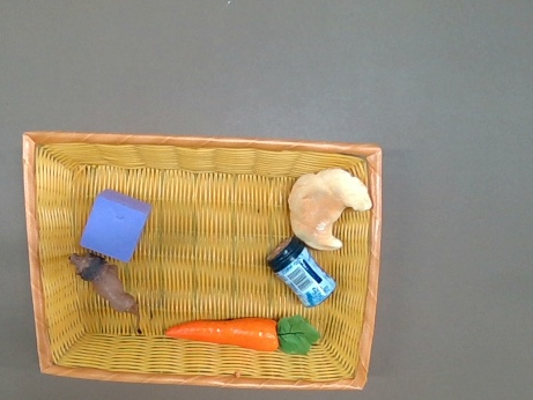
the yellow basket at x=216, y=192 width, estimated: 39 centimetres
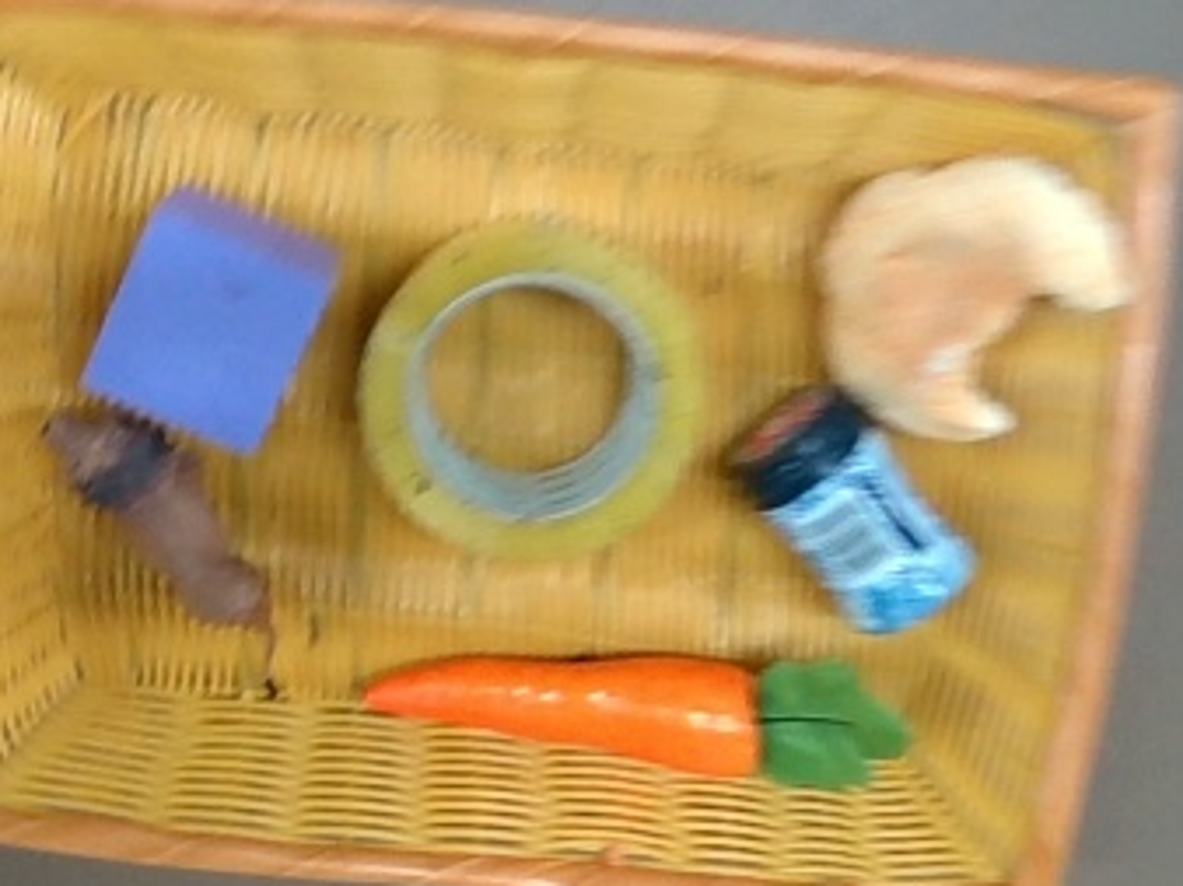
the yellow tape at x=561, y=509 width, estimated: 11 centimetres
